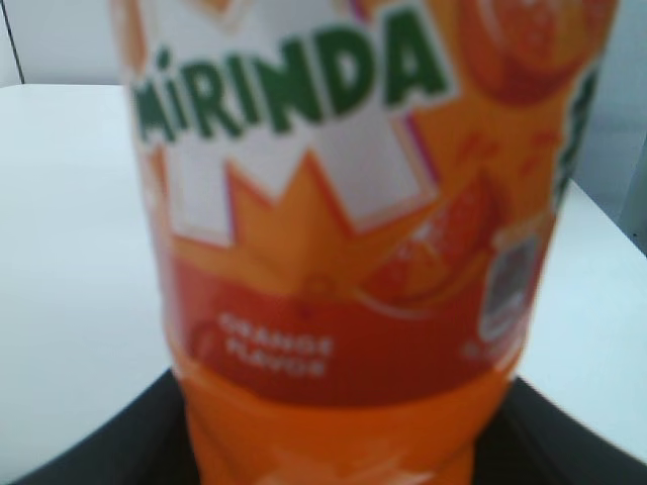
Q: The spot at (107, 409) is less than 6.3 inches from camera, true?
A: no
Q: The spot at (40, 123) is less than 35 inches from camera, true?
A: yes
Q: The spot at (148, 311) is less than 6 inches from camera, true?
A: no
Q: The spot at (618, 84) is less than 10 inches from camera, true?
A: no
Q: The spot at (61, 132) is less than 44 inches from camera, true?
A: yes
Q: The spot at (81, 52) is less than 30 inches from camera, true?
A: yes
